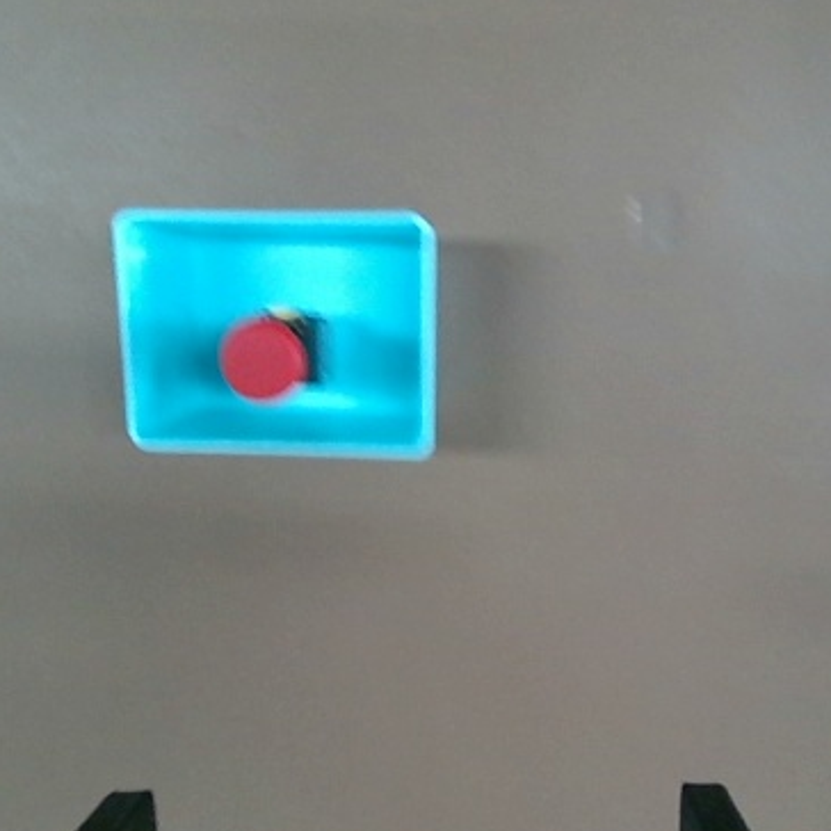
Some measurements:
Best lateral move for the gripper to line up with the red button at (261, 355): left.
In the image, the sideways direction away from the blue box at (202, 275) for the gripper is right.
